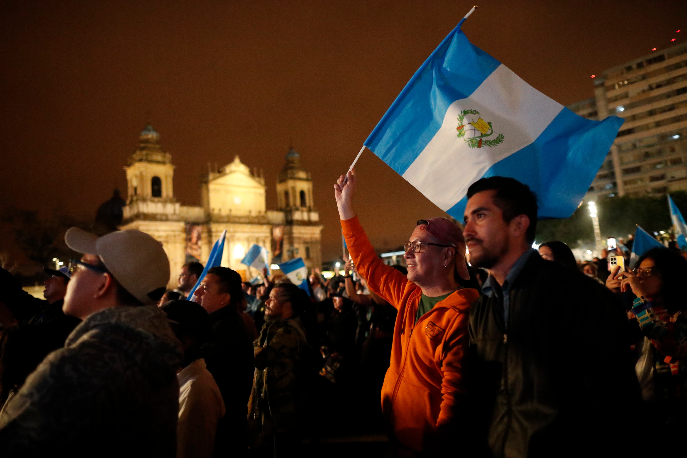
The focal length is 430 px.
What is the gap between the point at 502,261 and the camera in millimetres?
2078

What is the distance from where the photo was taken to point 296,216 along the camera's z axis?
59688 millimetres

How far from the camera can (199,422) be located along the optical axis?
8.17 feet

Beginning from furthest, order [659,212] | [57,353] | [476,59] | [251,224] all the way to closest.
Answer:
[251,224]
[659,212]
[476,59]
[57,353]

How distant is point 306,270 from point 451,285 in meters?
10.4

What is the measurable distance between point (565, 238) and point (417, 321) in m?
47.4

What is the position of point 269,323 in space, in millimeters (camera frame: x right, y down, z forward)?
(-702, 903, 4148)

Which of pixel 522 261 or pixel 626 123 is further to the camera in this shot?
pixel 626 123

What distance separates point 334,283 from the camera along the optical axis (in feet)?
36.5

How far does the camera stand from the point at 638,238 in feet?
24.7

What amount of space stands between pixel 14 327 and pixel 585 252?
4945 centimetres

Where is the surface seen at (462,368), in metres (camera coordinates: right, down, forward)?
(0.61, 0.71, 2.22)

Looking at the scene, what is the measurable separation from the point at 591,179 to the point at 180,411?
329cm

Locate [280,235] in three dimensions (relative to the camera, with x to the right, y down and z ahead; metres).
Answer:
(-8.20, 0.80, 56.94)

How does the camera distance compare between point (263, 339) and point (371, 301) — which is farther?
point (371, 301)

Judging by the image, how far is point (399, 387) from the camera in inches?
98.2

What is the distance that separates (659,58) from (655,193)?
20278mm

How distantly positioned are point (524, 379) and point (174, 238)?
172ft

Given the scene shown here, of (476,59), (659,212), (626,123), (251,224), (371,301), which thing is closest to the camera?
(476,59)

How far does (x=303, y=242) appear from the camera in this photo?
60.0 m

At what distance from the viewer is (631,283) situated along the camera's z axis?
346 centimetres

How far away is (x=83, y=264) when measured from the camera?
1852 mm

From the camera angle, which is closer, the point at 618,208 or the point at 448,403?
the point at 448,403
